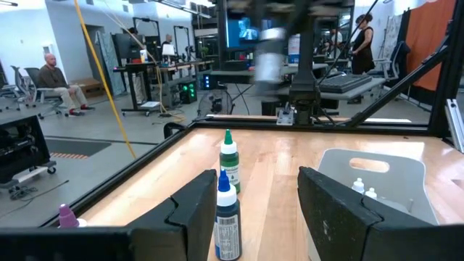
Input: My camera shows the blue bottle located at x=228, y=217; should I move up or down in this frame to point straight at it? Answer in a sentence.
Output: The gripper, to aim squarely at the blue bottle located at x=228, y=217, must move in the image down.
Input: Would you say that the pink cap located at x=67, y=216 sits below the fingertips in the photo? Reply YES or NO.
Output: YES.
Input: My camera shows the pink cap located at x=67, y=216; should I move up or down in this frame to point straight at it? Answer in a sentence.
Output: The gripper, to aim squarely at the pink cap located at x=67, y=216, must move in the image down.
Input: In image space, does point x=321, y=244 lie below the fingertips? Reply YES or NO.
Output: YES.
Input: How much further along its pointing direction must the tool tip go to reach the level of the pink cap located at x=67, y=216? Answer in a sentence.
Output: Depth-wise, along the approach, the pink cap located at x=67, y=216 lies in front of the fingers by 8.5 centimetres.
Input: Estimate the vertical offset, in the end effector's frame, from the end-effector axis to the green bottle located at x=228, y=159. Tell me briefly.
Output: The gripper should go 12.8 centimetres down.
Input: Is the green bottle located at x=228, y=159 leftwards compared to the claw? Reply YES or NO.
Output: YES.
